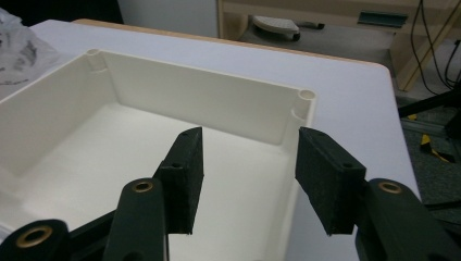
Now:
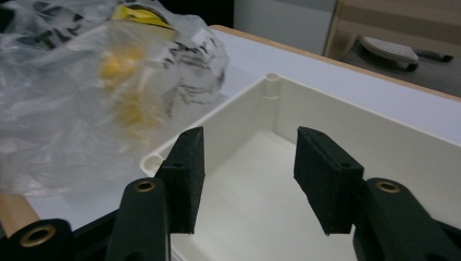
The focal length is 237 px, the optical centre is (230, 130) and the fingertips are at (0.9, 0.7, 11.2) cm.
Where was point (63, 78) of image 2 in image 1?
out of view
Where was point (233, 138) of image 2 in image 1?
[67, 115]
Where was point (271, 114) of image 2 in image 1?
[109, 87]
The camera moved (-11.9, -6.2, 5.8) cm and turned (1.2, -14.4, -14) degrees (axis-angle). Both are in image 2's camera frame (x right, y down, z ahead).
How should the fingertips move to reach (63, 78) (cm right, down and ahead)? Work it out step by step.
In image 1: out of view, so can't triangulate
Estimated depth ≈ 22.1 cm
Right of the camera = (x - centre x) * depth / focal length = (63 - 230) * 22.1 / 237 = -15.6 cm
Down from the camera = (y - centre y) * depth / focal length = (78 - 130) * 22.1 / 237 = -4.8 cm
Offset = (right, down, depth) - fingertips = (-15.6, -4.8, 22.1) - (0.9, 0.7, 11.2) = (-16.5, -5.5, 10.9) cm
If I closed now, would that point be between the fingertips? no
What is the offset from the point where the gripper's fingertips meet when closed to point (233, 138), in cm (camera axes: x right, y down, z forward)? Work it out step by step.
In image 1: (67, 115)
Lens distortion: small
Without the rotation = (67, 115) rotated by (-1.2, 14.4, 14) degrees = (149, 94)
Disparity in x = 149 - 233 = -84 px
Pixels from centre = 149 - 230 = -81 px
Depth = (focal length * move right - pixels from centre * move ahead) / disparity = (237 * (-11.9) - (-81) * 5.8) / (-84) = (-2820.3 - (-469.8)) / (-84) = -2350.5 / (-84) = 28.0 cm
Right of the camera = (x - centre x) * depth / focal length = (233 - 230) * 28.0 / 237 = 0.4 cm
Down from the camera = (y - centre y) * depth / focal length = (138 - 130) * 28.0 / 237 = 0.9 cm
Offset = (right, down, depth) - fingertips = (0.4, 0.9, 28.0) - (0.9, 0.7, 11.2) = (-0.5, 0.2, 16.8) cm
If I closed now, would that point be between the fingertips? no
